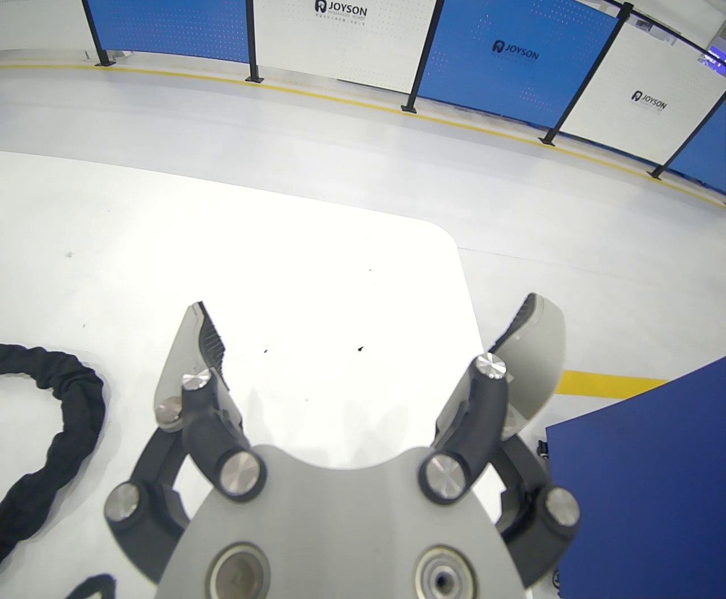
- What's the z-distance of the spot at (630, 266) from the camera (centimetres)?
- ~154.2 centimetres
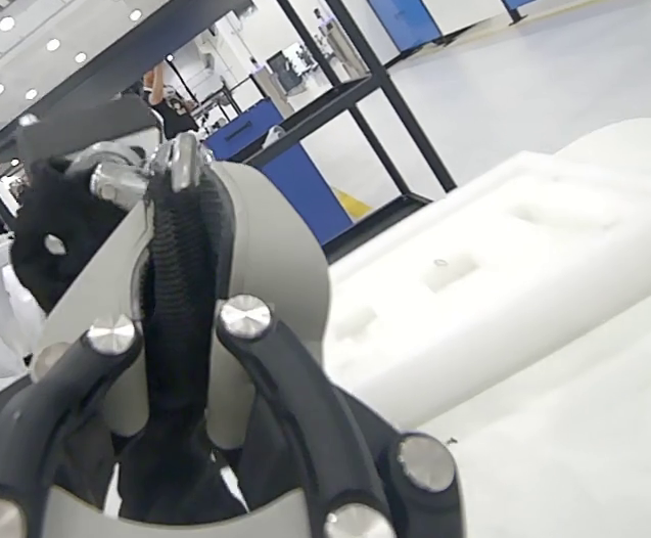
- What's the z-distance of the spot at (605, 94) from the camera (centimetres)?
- ~225.0 centimetres
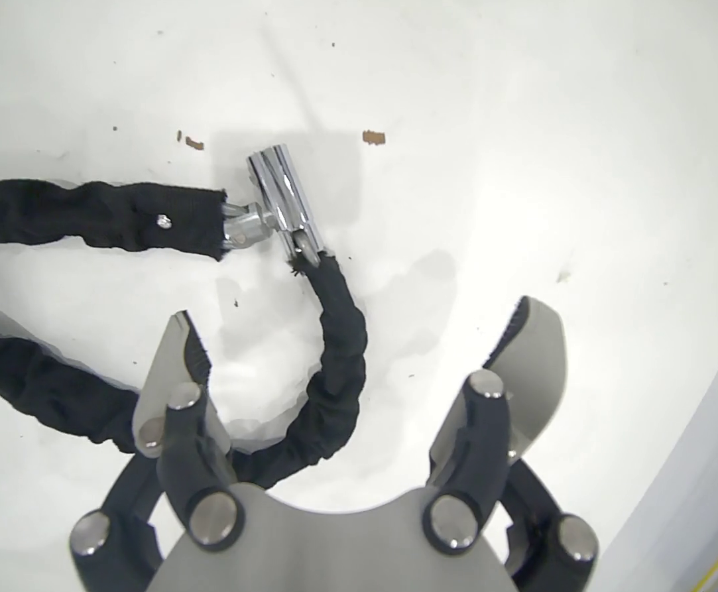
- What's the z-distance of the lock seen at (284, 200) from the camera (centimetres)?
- ~13.7 centimetres
